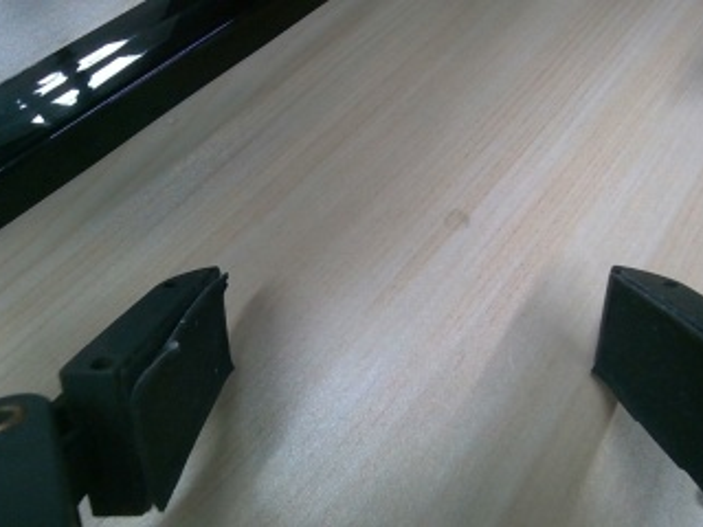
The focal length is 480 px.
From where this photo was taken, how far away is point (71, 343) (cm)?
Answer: Depth: 10.6 centimetres.
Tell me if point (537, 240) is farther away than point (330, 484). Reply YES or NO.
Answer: YES
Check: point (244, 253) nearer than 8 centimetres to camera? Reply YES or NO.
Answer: NO
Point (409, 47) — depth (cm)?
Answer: Its depth is about 15.2 centimetres.
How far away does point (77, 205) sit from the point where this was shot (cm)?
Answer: Roughly 12.4 centimetres.
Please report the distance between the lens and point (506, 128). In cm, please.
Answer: About 13.4 centimetres.
